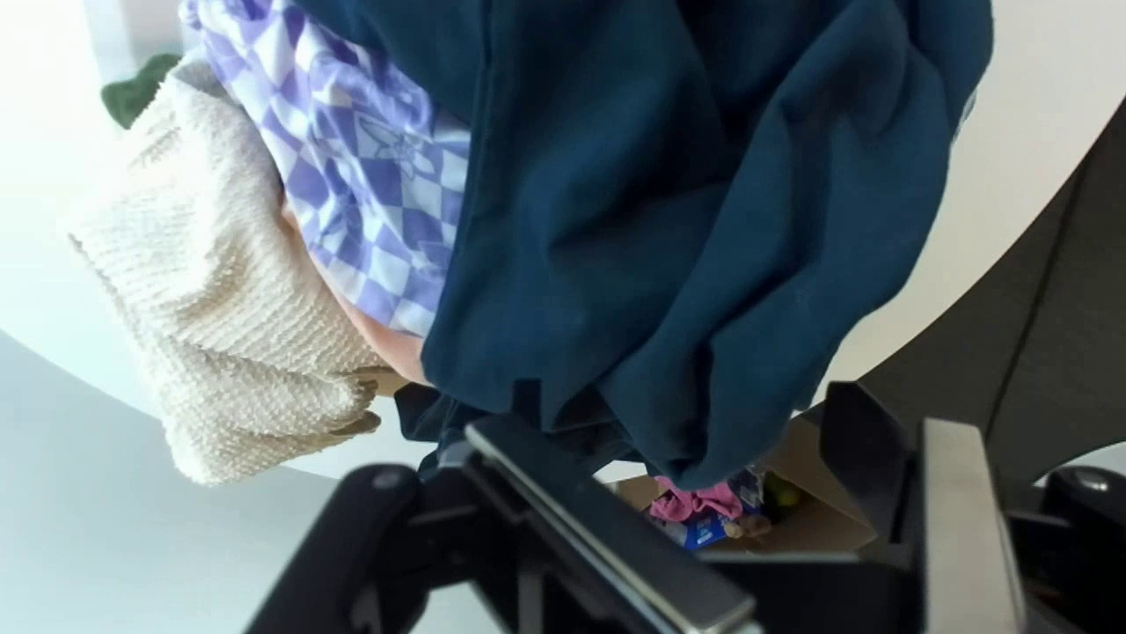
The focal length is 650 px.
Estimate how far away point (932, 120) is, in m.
0.166
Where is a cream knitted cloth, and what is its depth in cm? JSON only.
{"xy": [256, 357], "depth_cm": 27.4}
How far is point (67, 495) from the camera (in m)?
0.838
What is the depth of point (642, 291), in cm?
19.6
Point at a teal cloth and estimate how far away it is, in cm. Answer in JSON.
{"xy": [127, 95], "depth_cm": 28.0}
